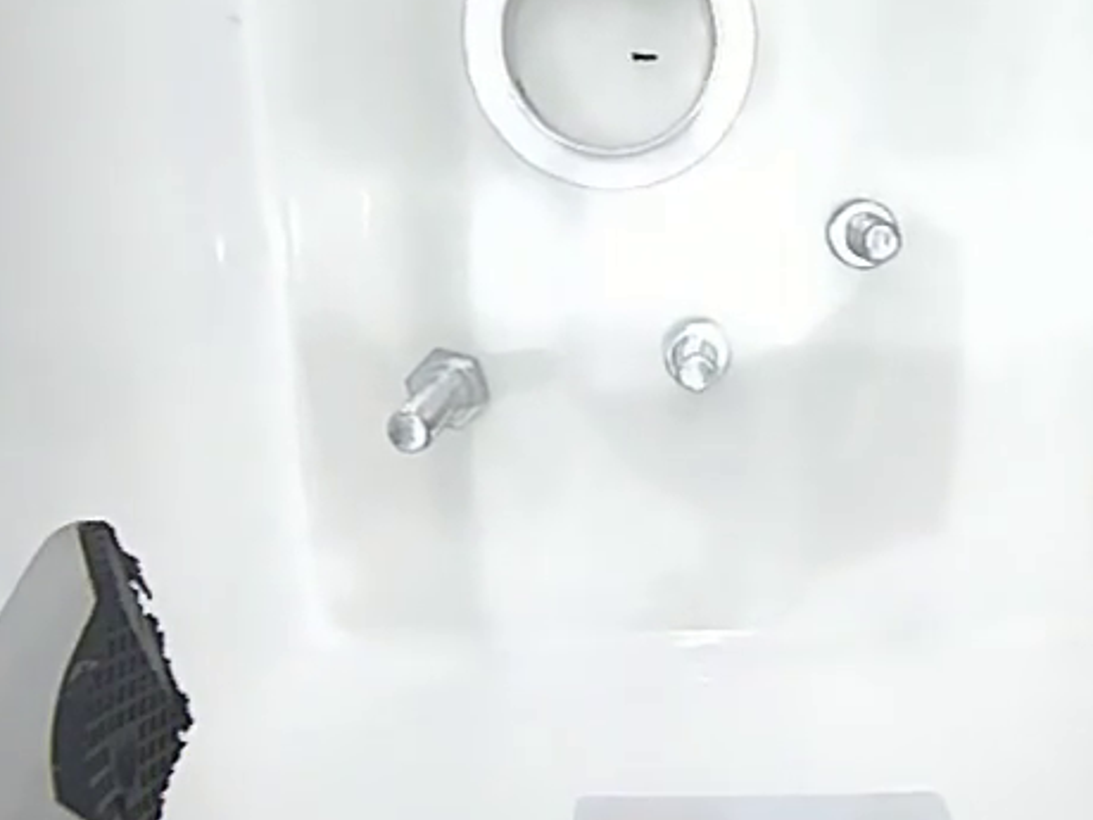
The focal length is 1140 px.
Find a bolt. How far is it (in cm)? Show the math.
Position in the image: (447, 390)
Edges: (392, 445), (476, 361)
Span in the image = sqrt((476 - 392)^2 + (445 - 361)^2) = 119 px
Actual span ≈ 2.2 cm
Distance = focal length * actual span / span in the image = 1140 * 2.2 / 119 = 21.1 cm
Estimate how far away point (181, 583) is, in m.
0.229
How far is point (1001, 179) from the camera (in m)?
0.211
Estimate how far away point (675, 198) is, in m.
0.211
